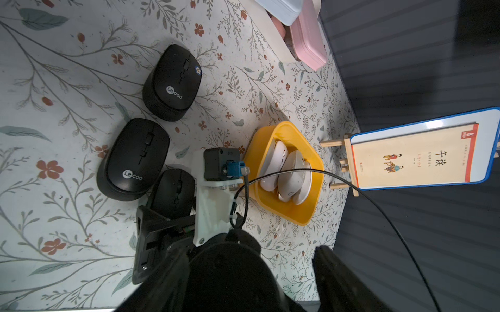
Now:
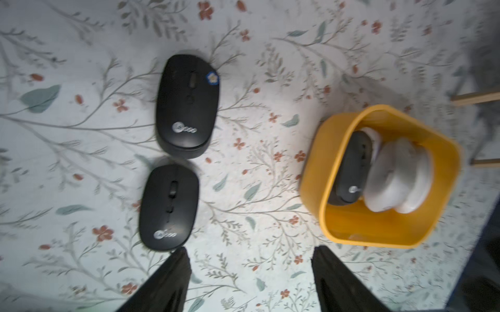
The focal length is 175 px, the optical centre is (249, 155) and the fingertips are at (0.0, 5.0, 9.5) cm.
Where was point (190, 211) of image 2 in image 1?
[159, 163]
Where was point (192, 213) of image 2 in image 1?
[159, 166]
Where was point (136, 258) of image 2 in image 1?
[78, 208]
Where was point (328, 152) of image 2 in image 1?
[259, 148]
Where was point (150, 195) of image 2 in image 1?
[129, 136]
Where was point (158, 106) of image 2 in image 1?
[156, 70]
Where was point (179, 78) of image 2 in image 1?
[177, 59]
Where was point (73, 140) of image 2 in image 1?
[59, 66]
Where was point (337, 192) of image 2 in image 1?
[263, 178]
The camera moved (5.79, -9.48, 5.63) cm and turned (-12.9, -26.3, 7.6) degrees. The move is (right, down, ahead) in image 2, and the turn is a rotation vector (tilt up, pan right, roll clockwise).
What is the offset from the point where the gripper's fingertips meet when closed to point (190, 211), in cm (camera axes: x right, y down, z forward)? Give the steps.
Match in image 1: (159, 163)
Lens distortion: small
Without the rotation = (159, 163) rotated by (12.9, 26.3, -7.6) degrees = (245, 130)
Shift in y = 130 - 211 = -81 px
Pixels from centre = 130 - 155 = -25 px
Depth = (focal length · move down - pixels from centre · move ahead) / shift = (175 · (-9.48) - (-25) · 5.63) / (-81) = (-1659 - (-140.75)) / (-81) = -1518.25 / (-81) = 18.7 cm
Right of the camera ≈ -6.3 cm
Down from the camera ≈ 5.6 cm
Offset = (right, down, depth) - fingertips = (-6.3, 5.6, 18.7) - (0.0, 5.0, 9.5) = (-6.3, 0.6, 9.2) cm
Would the fingertips close on that exact spot? no
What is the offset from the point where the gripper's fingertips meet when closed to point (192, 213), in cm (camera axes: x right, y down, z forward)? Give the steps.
Match in image 1: (159, 166)
Lens distortion: small
Without the rotation = (159, 166) rotated by (12.9, 26.3, -7.6) degrees = (245, 132)
Shift in y = 132 - 213 = -81 px
Pixels from centre = 132 - 155 = -23 px
Depth = (focal length · move down - pixels from centre · move ahead) / shift = (175 · (-9.48) - (-23) · 5.63) / (-81) = (-1659 - (-129.49)) / (-81) = -1529.51 / (-81) = 18.9 cm
Right of the camera ≈ -6.1 cm
Down from the camera ≈ 5.8 cm
Offset = (right, down, depth) - fingertips = (-6.1, 5.8, 18.9) - (0.0, 5.0, 9.5) = (-6.1, 0.8, 9.4) cm
Would the fingertips close on that exact spot? no
